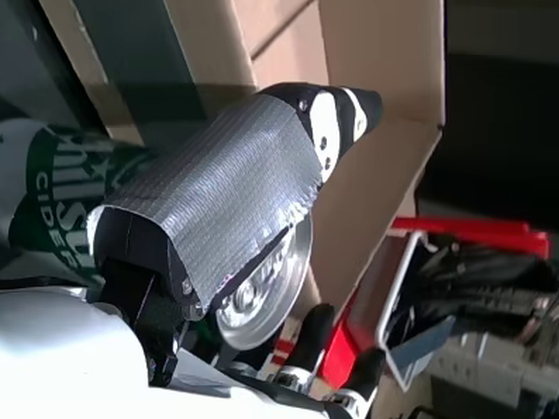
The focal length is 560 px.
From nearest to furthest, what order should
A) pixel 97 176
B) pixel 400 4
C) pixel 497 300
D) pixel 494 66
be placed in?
pixel 97 176, pixel 400 4, pixel 497 300, pixel 494 66

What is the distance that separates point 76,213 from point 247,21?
0.194 m

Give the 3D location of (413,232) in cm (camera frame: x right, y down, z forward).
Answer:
(32.9, 5.8, 137.4)

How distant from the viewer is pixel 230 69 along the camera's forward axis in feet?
0.631

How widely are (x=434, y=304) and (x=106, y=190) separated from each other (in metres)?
1.313

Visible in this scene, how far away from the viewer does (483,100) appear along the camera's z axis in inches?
105.56

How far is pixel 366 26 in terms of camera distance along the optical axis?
378 millimetres

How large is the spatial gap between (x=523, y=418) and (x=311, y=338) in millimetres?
5047

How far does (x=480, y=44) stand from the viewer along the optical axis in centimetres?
229.4

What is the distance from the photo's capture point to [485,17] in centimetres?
221.2

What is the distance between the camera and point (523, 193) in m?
3.009

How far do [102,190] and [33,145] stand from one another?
3.9cm

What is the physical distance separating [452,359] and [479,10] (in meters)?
2.846

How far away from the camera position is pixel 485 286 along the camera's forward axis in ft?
4.464

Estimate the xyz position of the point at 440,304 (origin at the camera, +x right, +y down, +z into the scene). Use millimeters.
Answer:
(400, 238, 1387)

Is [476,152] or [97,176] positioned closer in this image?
[97,176]

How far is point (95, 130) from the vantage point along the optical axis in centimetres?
25.9

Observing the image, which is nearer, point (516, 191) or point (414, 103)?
point (414, 103)

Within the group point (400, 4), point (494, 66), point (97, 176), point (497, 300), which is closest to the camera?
point (97, 176)

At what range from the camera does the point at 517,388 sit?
3956mm

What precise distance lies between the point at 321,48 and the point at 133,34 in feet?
0.750

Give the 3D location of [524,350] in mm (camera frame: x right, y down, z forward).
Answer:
(1737, 1005, 3927)
